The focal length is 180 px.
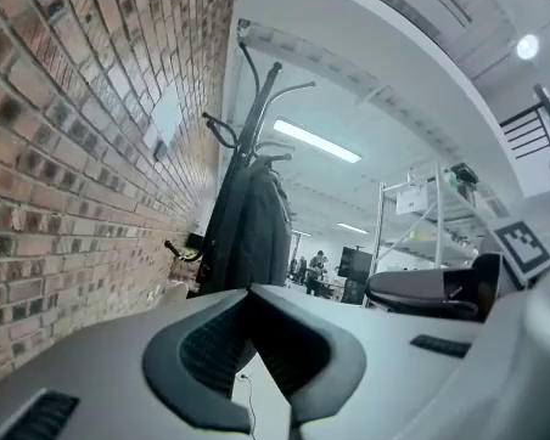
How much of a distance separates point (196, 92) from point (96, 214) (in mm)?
929

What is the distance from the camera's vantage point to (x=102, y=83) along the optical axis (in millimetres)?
265

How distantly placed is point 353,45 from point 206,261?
6.355ft

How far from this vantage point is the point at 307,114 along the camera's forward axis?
2.239 meters

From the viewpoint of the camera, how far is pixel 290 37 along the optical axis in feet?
4.068

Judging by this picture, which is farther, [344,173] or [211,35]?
[344,173]

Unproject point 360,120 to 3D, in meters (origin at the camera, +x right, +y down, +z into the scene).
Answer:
(1.135, -1.234, 2.092)

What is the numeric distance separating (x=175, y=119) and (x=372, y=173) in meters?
3.402

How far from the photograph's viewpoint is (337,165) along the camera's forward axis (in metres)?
3.347

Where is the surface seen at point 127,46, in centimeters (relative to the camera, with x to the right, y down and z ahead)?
(-38.7, -47.1, 26.9)

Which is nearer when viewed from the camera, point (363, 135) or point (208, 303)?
point (208, 303)

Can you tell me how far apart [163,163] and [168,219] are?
61.7 cm

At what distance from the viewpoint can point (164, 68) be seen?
1.614ft

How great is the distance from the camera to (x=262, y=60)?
58.91 inches

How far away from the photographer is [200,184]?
2.172 metres

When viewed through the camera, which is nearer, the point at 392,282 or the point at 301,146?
the point at 392,282

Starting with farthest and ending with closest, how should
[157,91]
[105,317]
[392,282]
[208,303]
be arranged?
1. [105,317]
2. [157,91]
3. [392,282]
4. [208,303]

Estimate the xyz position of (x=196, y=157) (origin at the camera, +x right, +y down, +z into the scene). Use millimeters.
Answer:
(-728, -586, 1548)

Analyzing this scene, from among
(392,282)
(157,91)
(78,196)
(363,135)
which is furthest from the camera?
(363,135)

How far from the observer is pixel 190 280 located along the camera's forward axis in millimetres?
2182

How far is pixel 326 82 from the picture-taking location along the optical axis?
5.338 ft

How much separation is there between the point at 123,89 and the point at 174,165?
2.445 ft

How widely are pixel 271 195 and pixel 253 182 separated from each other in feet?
0.140
